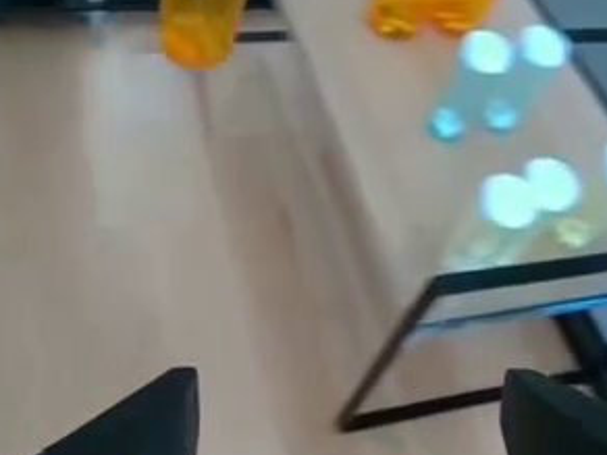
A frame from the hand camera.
Operator: If someone accidentally deleted half the image and the white round cap near (x=506, y=200) vanished, which half went, left or right?
Robot: Right.
Operator: If you reflected this image in a mirror held along its side edge, would the reflection show the white round cap near (x=506, y=200) to the left or right of the yellowish bottle near (x=202, y=15)?
Robot: Left.
Operator: Is the small bottle near (x=483, y=48) closest to the right or left edge of the photo?
Robot: Right.
Operator: If the yellowish bottle near (x=202, y=15) started tipping sideways toward the small bottle near (x=483, y=48), which side of the yellowish bottle near (x=202, y=15), right or left as the camera sees it, would need a brace?
Robot: Right.
